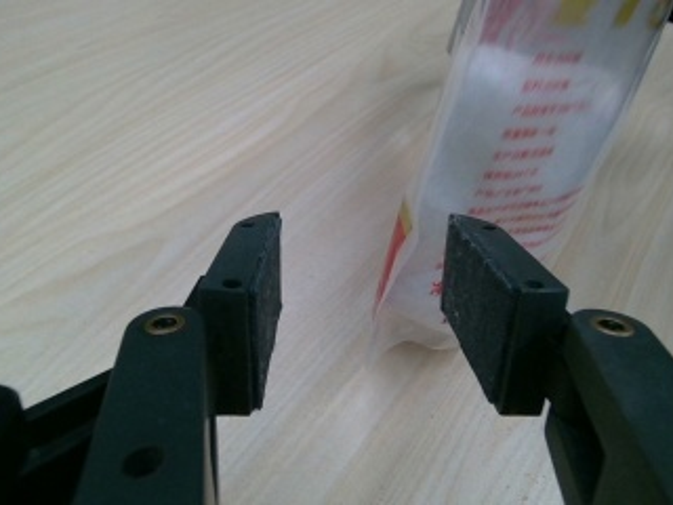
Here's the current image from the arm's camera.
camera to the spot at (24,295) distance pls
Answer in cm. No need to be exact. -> 19 centimeters
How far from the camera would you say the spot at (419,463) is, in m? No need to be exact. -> 0.16 meters
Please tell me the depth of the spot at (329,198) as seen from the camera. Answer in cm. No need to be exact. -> 25 centimeters
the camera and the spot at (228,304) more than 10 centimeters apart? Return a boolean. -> False
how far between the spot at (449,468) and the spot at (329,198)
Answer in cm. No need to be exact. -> 14 centimeters
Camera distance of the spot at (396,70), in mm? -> 347 millimeters
